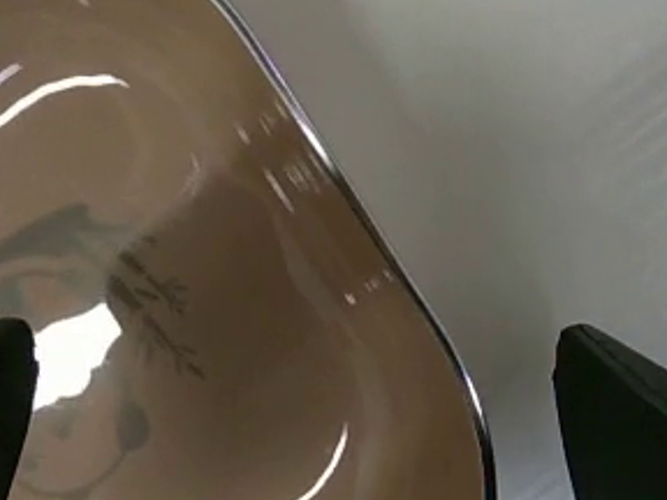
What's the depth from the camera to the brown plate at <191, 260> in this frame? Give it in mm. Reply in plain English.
The brown plate at <191, 260> lies at roughly 167 millimeters from the camera.
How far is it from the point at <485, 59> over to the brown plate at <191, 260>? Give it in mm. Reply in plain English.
Measured in 3D, the distance from the point at <485, 59> to the brown plate at <191, 260> is 64 millimeters.
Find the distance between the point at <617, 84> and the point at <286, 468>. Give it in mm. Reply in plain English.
As the crow flies, the point at <617, 84> to the point at <286, 468> is 91 millimeters.
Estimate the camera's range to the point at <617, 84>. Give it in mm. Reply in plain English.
In this image, the depth of the point at <617, 84> is roughly 151 millimeters.
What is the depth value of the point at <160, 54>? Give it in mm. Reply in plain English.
The camera sees the point at <160, 54> at a depth of 162 millimeters.
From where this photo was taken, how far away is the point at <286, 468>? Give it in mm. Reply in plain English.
Relative to the camera, the point at <286, 468> sits at a depth of 172 millimeters.
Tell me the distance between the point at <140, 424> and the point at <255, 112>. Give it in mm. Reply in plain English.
The point at <140, 424> and the point at <255, 112> are 64 millimeters apart.
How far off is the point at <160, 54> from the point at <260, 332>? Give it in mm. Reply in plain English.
A straight line from the point at <260, 332> to the point at <160, 54> would be 53 millimeters long.
